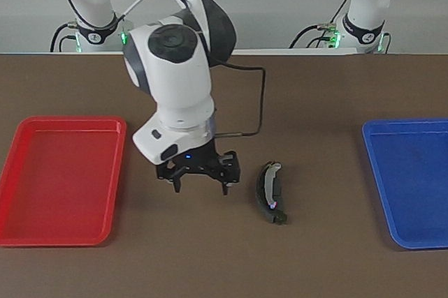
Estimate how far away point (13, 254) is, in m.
0.89
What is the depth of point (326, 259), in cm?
90.1
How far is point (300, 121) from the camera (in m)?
1.11
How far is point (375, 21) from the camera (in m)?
1.27
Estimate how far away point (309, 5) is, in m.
1.89
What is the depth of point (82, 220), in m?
0.94
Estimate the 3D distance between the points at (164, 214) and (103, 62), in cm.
51.5
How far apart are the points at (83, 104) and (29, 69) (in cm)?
21.1
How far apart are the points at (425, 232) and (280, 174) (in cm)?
34.0
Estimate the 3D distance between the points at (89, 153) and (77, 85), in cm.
23.5
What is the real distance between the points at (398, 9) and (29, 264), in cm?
176.5
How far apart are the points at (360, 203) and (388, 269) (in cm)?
15.5
